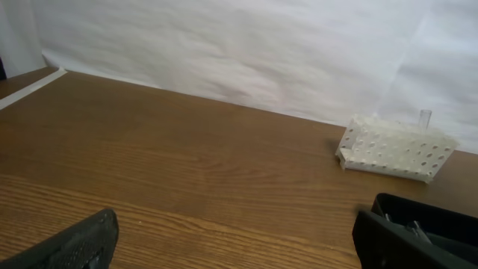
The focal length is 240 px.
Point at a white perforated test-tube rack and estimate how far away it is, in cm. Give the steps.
Position in the image: (396, 149)
Edges: (392, 175), (401, 123)
Apparent size = sqrt((401 - 392)^2 + (175 - 123)^2) = 53 px
Physical size ≈ 10.0 cm
Depth = focal length * physical size / apparent size = 240 * 10.0 / 53 = 45.3 cm
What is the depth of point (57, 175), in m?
0.331
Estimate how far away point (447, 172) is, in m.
0.512
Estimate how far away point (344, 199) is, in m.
0.385
